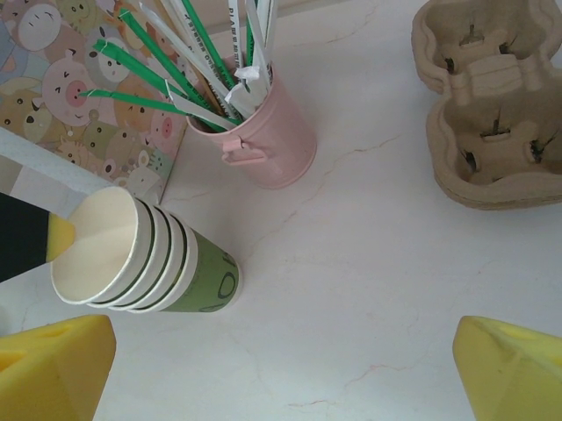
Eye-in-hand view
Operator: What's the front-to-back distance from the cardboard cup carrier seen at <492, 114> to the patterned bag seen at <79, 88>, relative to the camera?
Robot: 6.9 cm
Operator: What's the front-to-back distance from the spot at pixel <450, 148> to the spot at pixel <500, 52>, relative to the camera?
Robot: 5.9 cm
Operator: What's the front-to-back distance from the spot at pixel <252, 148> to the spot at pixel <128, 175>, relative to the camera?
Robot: 9.9 cm
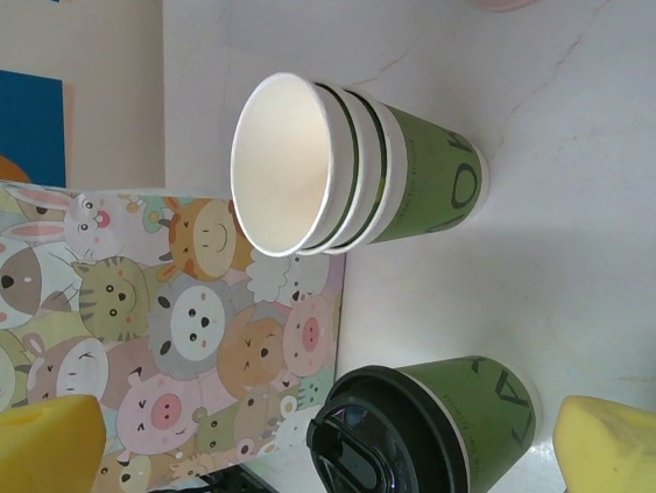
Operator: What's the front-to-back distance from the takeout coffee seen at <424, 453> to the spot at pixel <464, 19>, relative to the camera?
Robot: 10.9 cm
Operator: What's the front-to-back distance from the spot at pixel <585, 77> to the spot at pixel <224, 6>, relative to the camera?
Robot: 29.7 cm
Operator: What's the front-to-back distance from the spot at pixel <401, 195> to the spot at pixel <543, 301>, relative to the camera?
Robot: 4.4 cm
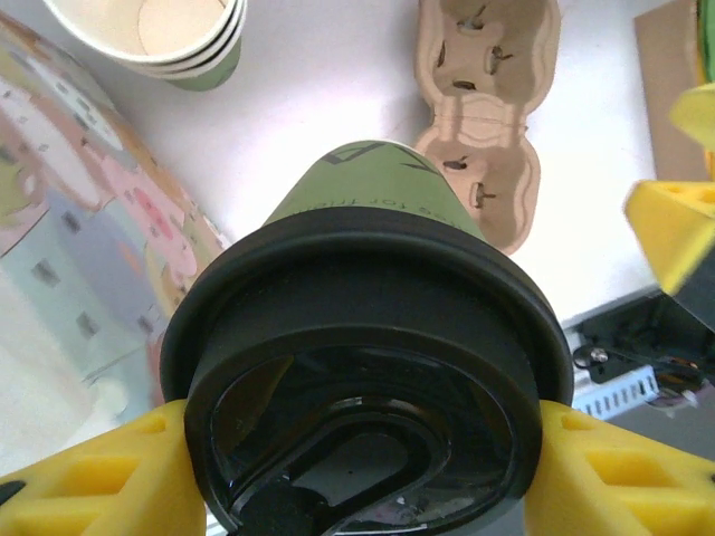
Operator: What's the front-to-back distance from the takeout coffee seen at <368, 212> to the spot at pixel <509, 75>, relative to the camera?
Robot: 26.7 cm
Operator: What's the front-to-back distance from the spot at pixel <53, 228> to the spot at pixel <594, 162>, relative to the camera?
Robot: 28.2 cm
